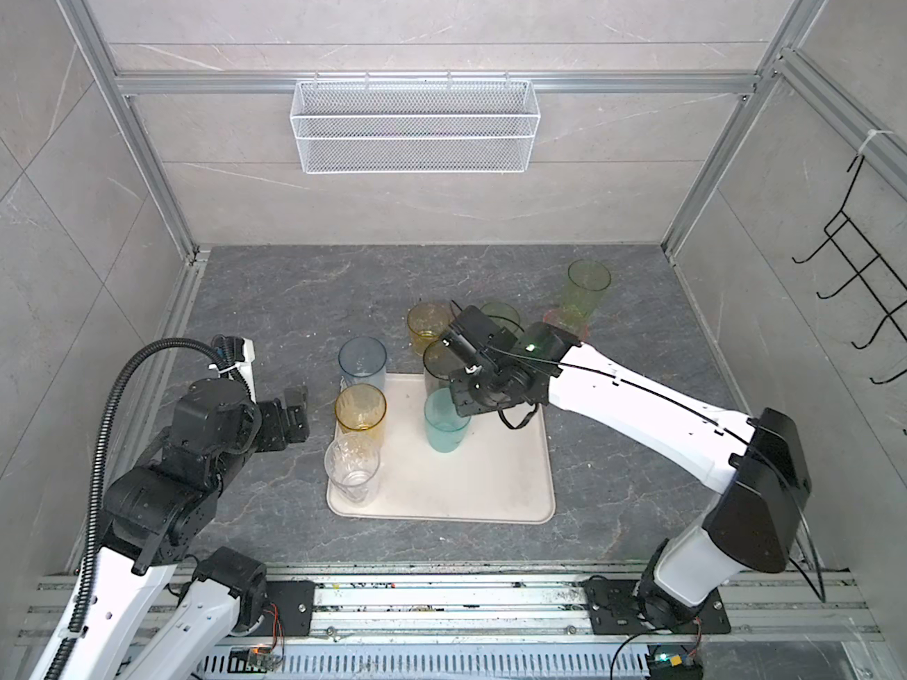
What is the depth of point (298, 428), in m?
0.627
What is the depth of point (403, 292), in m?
1.149
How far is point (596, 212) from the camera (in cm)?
118.9
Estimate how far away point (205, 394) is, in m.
0.487
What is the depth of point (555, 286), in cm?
115.9
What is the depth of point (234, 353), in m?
0.592
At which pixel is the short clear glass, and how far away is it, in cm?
(351, 457), 84.9 cm
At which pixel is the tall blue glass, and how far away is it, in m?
(363, 353), 0.874 m
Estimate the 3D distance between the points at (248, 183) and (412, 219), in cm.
38.1
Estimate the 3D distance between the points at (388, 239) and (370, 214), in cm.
8.7
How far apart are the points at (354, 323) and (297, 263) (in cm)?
22.7
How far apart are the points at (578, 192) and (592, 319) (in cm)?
29.7
